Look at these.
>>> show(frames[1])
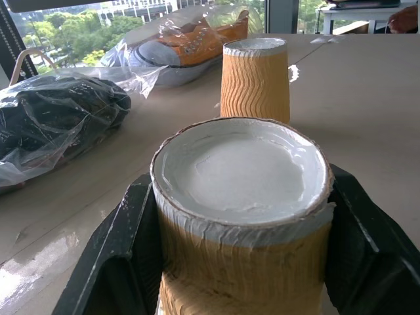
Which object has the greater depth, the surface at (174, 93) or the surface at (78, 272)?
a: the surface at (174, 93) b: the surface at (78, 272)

a

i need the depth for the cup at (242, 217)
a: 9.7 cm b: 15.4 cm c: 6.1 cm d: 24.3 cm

c

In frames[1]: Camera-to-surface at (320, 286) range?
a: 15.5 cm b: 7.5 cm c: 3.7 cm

b

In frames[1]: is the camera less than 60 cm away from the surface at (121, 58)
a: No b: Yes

b

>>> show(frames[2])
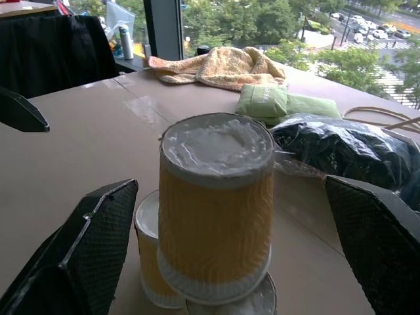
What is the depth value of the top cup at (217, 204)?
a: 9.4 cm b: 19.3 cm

a

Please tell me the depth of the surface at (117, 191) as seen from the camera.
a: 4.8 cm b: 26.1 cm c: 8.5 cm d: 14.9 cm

c

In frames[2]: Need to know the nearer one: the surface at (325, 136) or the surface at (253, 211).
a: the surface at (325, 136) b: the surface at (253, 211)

b

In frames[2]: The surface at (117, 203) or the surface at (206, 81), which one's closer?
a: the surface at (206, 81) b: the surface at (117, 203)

b

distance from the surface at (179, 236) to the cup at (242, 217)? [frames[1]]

1.7 cm

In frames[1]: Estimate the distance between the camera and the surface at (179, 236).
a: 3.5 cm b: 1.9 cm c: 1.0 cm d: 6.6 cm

d

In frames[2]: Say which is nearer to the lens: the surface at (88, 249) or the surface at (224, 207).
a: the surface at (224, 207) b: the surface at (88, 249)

b

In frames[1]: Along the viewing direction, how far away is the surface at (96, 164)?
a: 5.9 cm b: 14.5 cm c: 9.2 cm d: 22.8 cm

d

